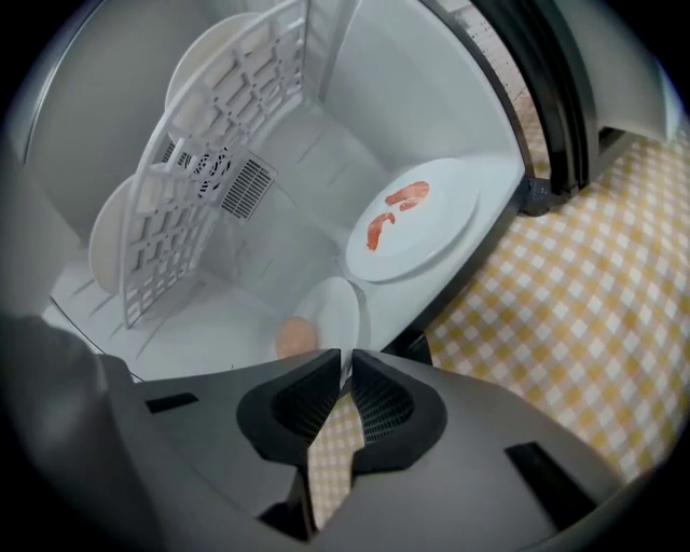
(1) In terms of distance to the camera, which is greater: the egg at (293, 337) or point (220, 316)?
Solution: point (220, 316)
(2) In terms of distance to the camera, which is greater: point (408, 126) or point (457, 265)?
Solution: point (408, 126)
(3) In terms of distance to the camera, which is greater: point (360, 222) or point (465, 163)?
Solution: point (360, 222)
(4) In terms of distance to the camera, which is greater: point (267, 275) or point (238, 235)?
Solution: point (267, 275)
